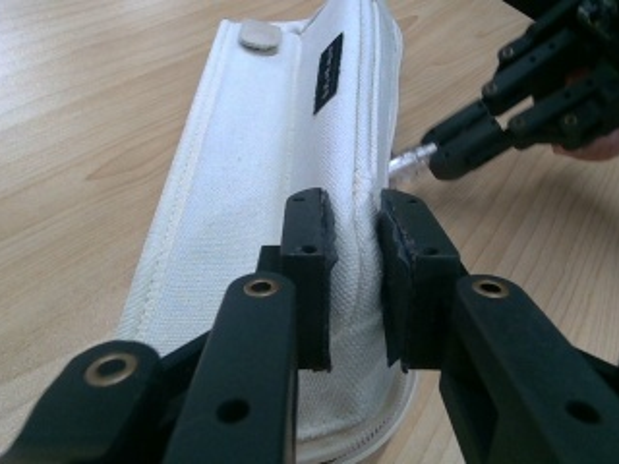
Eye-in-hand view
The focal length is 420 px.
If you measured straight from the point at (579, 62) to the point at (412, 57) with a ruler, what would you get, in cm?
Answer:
15.0 cm
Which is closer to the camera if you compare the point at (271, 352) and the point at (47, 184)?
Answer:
the point at (271, 352)
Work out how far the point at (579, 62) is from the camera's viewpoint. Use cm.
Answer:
20.5 cm
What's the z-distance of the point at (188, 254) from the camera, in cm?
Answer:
18.0 cm
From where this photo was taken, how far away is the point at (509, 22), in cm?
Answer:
42.4 cm
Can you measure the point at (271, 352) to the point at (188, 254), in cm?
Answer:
12.8 cm
